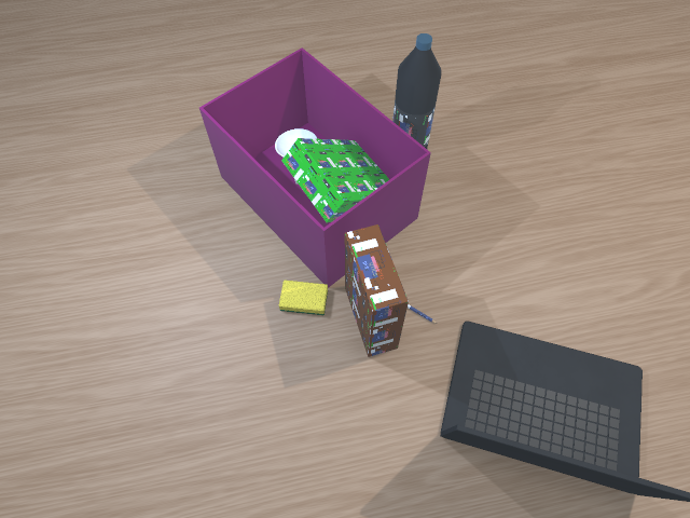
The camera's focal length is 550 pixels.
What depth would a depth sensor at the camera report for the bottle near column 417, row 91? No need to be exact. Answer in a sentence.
It's roughly 109 centimetres from the lens.
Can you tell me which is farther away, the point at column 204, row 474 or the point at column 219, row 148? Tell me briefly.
Looks like the point at column 219, row 148.
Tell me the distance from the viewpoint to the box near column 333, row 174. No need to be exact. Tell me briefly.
Roughly 106 centimetres from the viewpoint.
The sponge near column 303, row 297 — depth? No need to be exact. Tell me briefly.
Around 109 centimetres.
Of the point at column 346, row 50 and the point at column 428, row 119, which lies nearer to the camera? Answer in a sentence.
The point at column 428, row 119 is nearer the lens.
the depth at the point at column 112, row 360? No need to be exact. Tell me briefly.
Around 105 centimetres.
